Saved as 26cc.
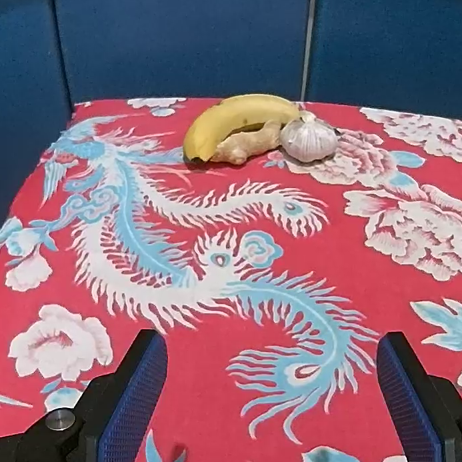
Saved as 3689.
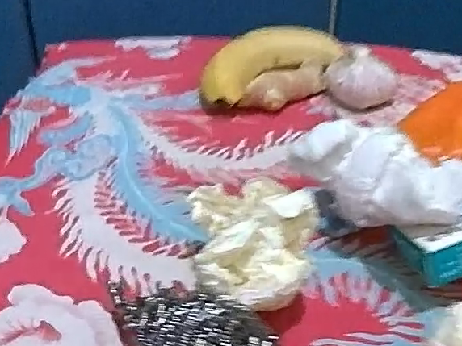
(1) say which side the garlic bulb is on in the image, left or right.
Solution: Right.
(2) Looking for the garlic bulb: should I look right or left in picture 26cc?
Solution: Right.
